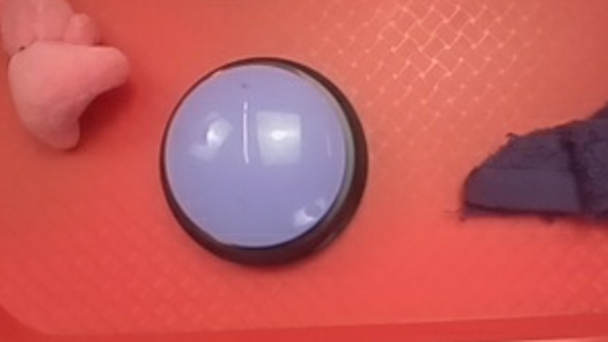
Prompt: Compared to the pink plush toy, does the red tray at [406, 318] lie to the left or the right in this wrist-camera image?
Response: right

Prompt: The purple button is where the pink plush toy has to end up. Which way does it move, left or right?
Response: right

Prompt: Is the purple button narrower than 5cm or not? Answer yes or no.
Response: no

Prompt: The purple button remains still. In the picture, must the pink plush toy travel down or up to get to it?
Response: down

